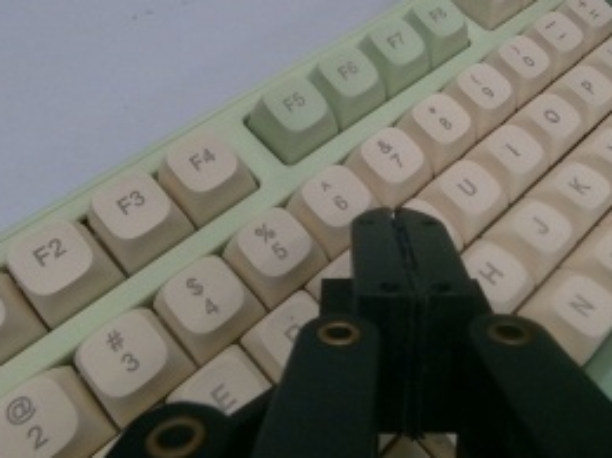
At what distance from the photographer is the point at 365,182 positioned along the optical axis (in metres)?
0.126

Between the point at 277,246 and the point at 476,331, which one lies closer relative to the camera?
the point at 476,331

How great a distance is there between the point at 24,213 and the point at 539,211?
5.82 inches

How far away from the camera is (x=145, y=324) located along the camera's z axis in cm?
10.5

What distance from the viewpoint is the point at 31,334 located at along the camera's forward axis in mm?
109

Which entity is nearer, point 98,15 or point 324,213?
point 324,213

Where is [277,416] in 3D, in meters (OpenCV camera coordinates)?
(-0.003, 0.021, 0.057)

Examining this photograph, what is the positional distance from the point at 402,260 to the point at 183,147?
6.5 cm

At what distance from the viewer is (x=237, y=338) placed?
110mm

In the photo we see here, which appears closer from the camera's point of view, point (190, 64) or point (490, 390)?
point (490, 390)

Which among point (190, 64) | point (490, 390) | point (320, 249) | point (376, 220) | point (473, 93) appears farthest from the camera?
point (190, 64)

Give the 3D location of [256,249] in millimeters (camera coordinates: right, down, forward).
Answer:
(-11, 4, 113)

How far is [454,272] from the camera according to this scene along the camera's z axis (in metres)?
0.079

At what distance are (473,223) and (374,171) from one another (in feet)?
0.090

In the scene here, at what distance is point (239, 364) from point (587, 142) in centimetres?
11.1

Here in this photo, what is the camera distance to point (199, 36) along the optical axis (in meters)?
0.202

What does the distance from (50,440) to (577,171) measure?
0.134 meters

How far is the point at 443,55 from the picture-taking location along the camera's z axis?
5.98 inches

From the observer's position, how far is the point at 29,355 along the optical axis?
0.107m

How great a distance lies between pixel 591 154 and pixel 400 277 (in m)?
0.089

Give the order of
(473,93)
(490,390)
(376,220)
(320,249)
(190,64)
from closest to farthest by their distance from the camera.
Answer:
(490,390) < (376,220) < (320,249) < (473,93) < (190,64)

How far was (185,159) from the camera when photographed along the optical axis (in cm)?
12.2

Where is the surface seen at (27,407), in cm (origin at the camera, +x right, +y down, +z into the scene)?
(-5.1, 3.2, 9.7)
